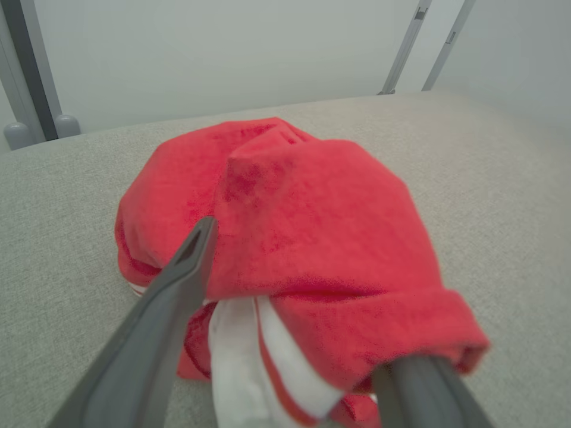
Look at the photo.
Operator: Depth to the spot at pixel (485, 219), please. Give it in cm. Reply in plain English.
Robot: The distance between the lens and the spot at pixel (485, 219) is 30.1 centimeters.
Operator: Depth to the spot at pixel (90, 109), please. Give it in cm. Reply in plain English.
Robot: The distance between the lens and the spot at pixel (90, 109) is 55.8 centimeters.
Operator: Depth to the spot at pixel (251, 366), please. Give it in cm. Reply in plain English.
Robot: The distance between the lens and the spot at pixel (251, 366) is 9.3 centimeters.
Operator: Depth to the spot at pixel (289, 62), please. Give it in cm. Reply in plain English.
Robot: The distance between the lens and the spot at pixel (289, 62) is 77.7 centimeters.
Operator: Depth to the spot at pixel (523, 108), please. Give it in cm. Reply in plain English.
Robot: The distance between the lens and the spot at pixel (523, 108) is 81.8 centimeters.
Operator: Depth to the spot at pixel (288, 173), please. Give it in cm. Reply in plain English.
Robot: The distance between the lens and the spot at pixel (288, 173) is 9.7 centimeters.
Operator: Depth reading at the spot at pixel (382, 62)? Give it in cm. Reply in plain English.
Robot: The z-distance from the camera to the spot at pixel (382, 62) is 101.2 centimeters.
